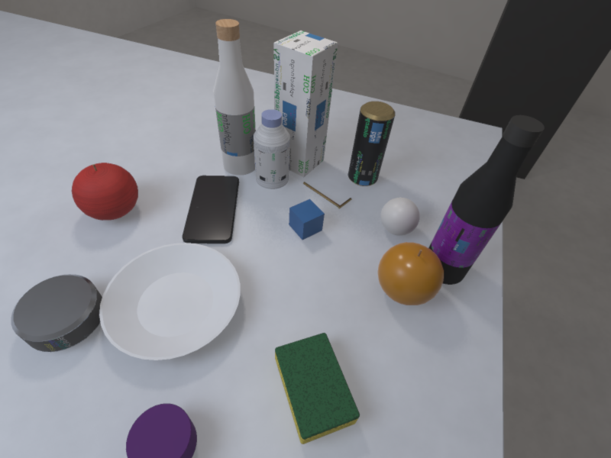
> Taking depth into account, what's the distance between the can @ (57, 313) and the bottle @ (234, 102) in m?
0.348
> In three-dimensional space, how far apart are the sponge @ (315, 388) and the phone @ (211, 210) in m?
0.307
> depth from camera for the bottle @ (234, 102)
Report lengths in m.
0.520
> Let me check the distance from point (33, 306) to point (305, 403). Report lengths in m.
0.315
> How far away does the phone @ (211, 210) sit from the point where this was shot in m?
0.548
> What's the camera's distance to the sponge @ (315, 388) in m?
0.363
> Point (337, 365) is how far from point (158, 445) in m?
0.182
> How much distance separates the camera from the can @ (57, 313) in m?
0.392
